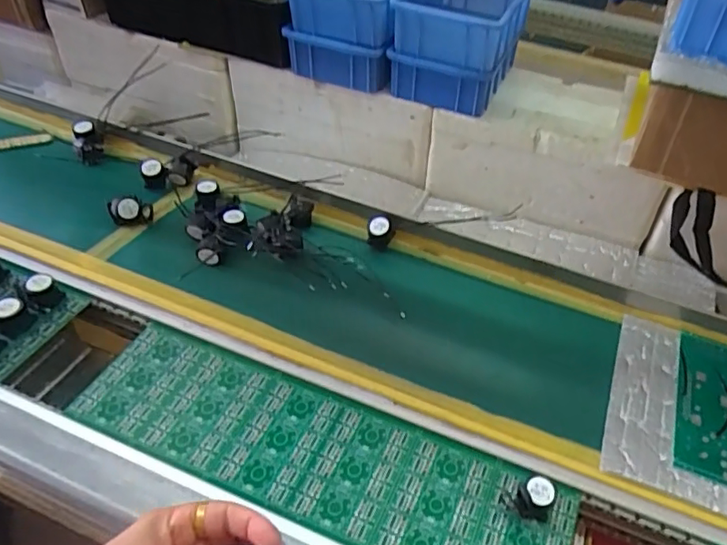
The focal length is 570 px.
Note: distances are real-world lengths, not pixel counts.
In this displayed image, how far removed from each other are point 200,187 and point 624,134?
492mm

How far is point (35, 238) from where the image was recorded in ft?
2.064

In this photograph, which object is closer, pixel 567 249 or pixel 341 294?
pixel 341 294

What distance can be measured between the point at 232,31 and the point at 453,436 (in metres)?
0.584

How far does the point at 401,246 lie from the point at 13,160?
1.611ft

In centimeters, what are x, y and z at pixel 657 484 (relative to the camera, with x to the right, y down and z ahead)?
(22.5, 16.2, 41.9)

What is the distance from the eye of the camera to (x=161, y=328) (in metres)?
0.563

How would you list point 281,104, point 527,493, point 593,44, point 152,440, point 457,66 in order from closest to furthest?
1. point 527,493
2. point 152,440
3. point 457,66
4. point 281,104
5. point 593,44

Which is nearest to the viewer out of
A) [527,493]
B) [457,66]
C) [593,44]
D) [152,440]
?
[527,493]

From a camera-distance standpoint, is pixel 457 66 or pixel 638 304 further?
pixel 457 66

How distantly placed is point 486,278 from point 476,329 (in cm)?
8.0

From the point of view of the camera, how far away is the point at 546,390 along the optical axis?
19.26 inches

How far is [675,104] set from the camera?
50.8 centimetres

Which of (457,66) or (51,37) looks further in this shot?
(51,37)

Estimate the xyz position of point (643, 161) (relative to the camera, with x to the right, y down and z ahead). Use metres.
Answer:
(0.303, -0.120, 0.580)

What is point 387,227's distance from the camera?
613 mm

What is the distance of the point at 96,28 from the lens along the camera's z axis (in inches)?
34.75

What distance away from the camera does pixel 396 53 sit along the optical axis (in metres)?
0.678

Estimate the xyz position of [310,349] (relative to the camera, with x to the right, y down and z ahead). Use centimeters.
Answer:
(-4.5, 6.8, 52.5)

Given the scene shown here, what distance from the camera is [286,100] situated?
2.642 feet

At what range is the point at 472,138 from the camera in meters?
0.691

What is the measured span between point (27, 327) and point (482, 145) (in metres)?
0.510

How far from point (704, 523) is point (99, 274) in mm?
577
